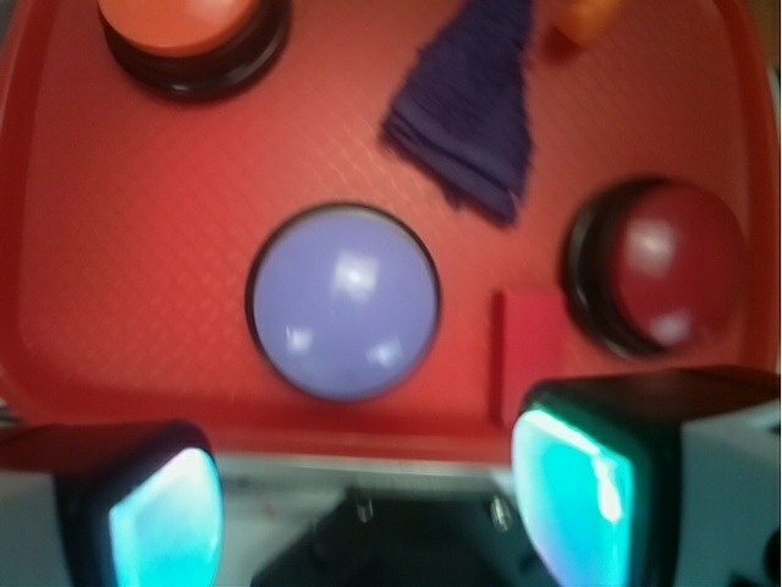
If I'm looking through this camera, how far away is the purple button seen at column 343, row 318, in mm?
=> The camera is 153 mm from the purple button seen at column 343, row 318.
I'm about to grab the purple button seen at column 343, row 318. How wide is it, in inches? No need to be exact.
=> Something like 3 in.
